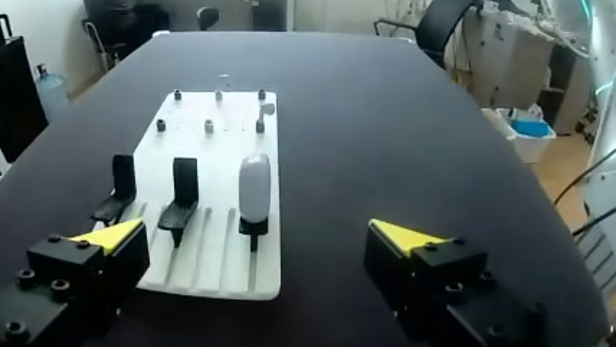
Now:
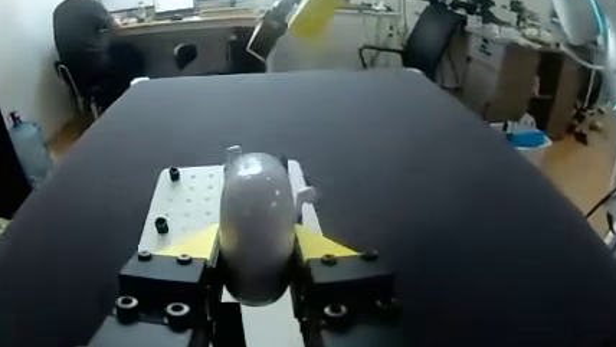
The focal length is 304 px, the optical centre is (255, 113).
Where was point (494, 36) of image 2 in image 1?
[507, 23]
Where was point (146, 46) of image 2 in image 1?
[170, 7]
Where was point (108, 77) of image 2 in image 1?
[133, 34]
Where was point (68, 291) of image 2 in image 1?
[85, 171]
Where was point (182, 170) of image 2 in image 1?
[185, 96]
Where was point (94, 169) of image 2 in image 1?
[116, 95]
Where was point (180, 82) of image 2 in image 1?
[194, 36]
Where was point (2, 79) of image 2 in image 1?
[32, 34]
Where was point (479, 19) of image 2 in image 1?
[496, 5]
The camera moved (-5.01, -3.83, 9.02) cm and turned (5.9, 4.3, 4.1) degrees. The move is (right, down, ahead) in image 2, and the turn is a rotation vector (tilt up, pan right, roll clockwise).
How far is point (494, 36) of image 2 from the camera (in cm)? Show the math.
In image 1: (507, 23)
Lens distortion: too large to triangulate
Depth ≈ 125.7 cm
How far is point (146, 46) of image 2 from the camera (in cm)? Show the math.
In image 1: (170, 7)
Lens distortion: too large to triangulate
Depth ≈ 211.2 cm
